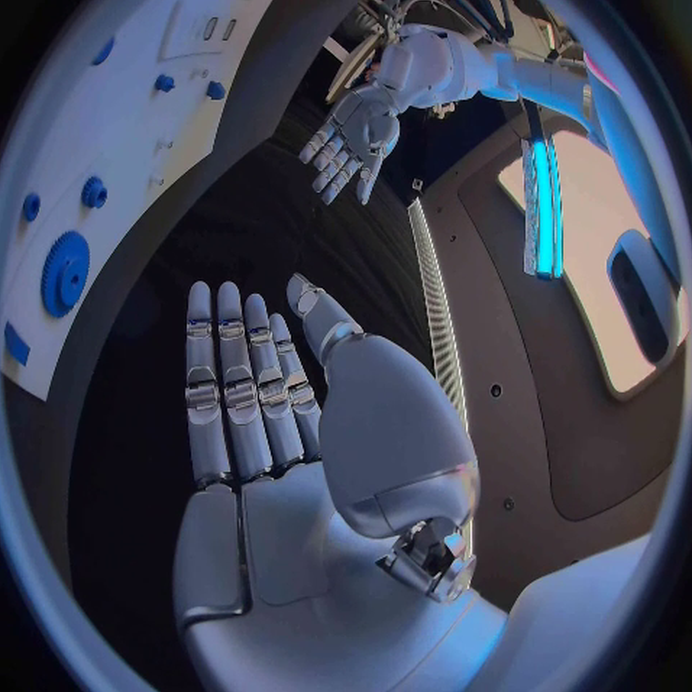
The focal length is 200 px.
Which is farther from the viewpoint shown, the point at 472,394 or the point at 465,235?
the point at 465,235

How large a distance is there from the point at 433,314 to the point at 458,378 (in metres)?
0.57

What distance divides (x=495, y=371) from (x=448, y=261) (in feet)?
3.41

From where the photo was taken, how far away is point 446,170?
81.04 inches

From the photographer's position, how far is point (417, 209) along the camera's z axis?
91.19 inches

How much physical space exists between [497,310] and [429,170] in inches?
73.17

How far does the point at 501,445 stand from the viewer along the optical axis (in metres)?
0.99

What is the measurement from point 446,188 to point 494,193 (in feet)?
2.30

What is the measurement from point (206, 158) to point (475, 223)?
7.168 feet

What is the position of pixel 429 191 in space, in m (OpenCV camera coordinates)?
(1.169, -1.717, 2.257)

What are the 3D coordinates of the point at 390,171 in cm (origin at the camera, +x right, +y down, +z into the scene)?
(58.1, -180.5, 210.5)

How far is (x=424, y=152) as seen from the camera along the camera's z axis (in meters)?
1.94

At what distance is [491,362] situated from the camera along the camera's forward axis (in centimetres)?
121.5

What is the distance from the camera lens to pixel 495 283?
1.31m

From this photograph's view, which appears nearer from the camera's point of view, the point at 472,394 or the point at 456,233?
the point at 472,394

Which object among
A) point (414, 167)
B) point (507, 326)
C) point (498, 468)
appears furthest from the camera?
point (414, 167)

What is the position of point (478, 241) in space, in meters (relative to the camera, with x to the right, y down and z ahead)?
(1.278, -0.806, 1.526)

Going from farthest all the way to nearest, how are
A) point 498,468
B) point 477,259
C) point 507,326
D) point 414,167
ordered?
point 414,167 → point 477,259 → point 507,326 → point 498,468

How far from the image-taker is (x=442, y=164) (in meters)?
2.01

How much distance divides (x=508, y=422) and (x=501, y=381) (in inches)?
9.30

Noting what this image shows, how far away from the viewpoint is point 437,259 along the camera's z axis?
1.89m

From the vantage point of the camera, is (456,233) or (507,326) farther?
(456,233)

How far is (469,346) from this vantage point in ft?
4.57
